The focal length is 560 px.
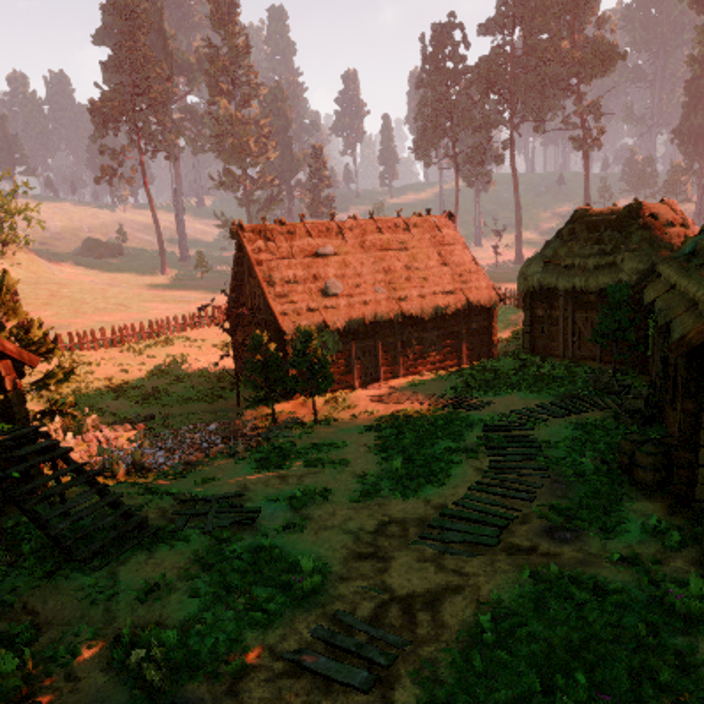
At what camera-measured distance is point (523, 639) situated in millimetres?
7336

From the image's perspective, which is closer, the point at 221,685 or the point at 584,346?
the point at 221,685

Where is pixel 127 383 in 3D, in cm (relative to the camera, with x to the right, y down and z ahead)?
(-1170, 183, 3034)

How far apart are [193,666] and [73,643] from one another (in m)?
2.38

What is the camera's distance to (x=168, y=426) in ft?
80.3

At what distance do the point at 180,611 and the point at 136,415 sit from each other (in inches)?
677

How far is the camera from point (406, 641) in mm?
7708

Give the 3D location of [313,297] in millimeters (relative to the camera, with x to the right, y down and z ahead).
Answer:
(-1716, -2370, 26481)

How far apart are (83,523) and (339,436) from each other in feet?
27.3

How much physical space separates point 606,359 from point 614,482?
42.3 ft

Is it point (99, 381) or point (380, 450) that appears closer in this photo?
point (380, 450)

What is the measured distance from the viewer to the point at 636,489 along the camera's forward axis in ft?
39.4

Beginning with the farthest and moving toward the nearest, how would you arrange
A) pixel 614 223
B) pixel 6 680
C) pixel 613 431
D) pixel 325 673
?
1. pixel 614 223
2. pixel 613 431
3. pixel 6 680
4. pixel 325 673

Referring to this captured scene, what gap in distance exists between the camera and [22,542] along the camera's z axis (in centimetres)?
1176

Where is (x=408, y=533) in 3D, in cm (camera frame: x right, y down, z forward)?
(115, 370, 1103)

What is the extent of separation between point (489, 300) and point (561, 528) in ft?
66.9

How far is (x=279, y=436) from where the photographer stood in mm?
19962

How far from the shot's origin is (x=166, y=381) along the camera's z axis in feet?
99.2

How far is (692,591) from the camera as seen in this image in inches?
298

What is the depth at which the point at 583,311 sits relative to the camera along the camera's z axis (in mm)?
24585

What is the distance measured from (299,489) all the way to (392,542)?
359cm

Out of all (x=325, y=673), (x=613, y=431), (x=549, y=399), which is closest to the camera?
(x=325, y=673)

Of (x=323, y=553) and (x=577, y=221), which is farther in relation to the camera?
(x=577, y=221)
